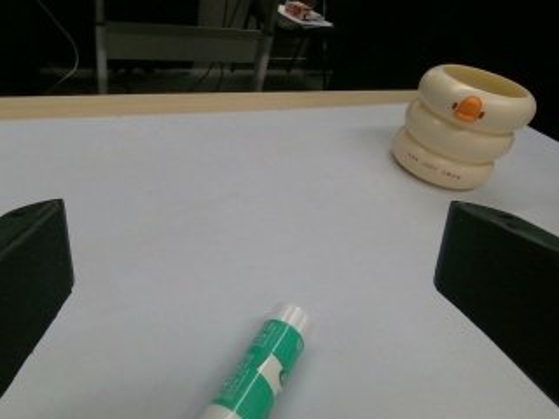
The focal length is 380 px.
[request] Cutting a strip off one side of this photo to lose the cup located at <469, 109> but keep the white cap located at <287, 313>, which side should I cut, left or right?
[reply] right
[request] In standard image coordinates, where y grows downward, which of the white cap located at <287, 313> or the glue stick located at <243, 400> has the smaller y value?
[reply] the white cap
[request] Passing an item from the spot of the cup located at <469, 109> to the spot of the glue stick located at <243, 400>, which image direction does it move: right or left?
[reply] left
[request] If the items were listed from top to bottom as they appear in the image, would the glue stick located at <243, 400> come after the cup located at <469, 109>?
[reply] yes
